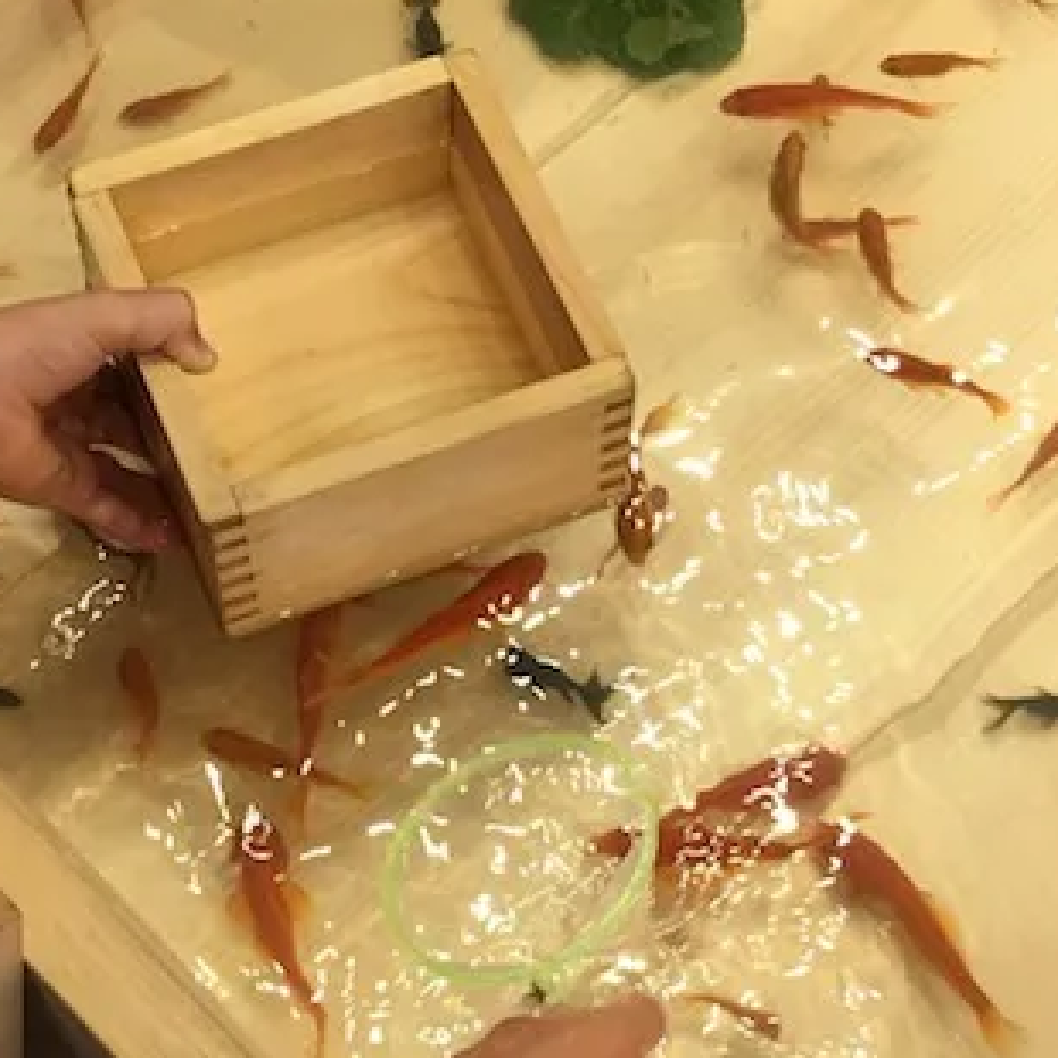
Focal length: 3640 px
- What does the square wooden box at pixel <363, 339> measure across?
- 0.16 m
